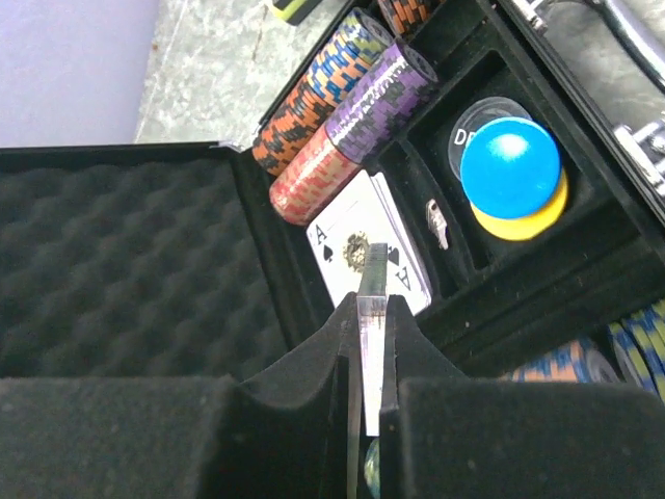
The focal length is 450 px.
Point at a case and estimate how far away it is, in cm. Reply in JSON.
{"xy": [133, 270], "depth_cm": 29.0}
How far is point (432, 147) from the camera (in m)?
0.27
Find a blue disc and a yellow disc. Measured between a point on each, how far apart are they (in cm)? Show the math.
Blue disc: at (509, 166), depth ≈ 21.8 cm
Yellow disc: at (519, 229), depth ≈ 22.4 cm
Difference in the image plane ≈ 3.1 cm
Depth difference = 22.4 - 21.8 = 0.6 cm
Total distance = √(difference in the image plane² + depth difference²) = √(3.1² + 0.6²) = 3.2 cm
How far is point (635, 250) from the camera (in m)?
0.19
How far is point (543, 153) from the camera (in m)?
0.21
